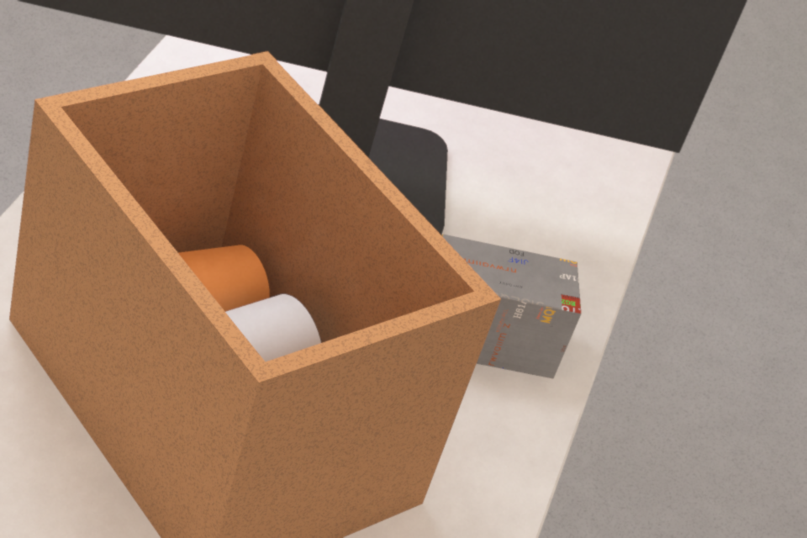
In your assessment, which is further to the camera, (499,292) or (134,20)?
(134,20)

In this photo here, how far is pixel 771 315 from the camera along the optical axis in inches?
114.62

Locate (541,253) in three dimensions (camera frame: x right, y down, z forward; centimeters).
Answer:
(12.9, -1.5, 153.2)

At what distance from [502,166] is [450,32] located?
21.4 cm

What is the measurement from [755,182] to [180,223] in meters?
2.078

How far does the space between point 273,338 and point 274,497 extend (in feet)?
0.497

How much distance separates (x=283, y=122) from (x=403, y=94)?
42.6cm

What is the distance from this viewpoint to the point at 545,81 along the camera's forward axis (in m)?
1.473

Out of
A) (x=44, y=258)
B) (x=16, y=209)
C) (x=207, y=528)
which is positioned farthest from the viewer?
(x=16, y=209)

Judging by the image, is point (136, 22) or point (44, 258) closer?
point (44, 258)

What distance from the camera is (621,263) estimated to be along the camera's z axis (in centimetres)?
155.0

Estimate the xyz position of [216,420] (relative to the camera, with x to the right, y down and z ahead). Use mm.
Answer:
(-122, 99, 1067)

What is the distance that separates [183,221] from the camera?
133.3 cm

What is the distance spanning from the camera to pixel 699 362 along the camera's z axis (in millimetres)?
2768

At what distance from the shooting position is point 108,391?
1190 mm

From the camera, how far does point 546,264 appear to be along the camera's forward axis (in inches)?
54.82

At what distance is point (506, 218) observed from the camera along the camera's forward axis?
1.558 m
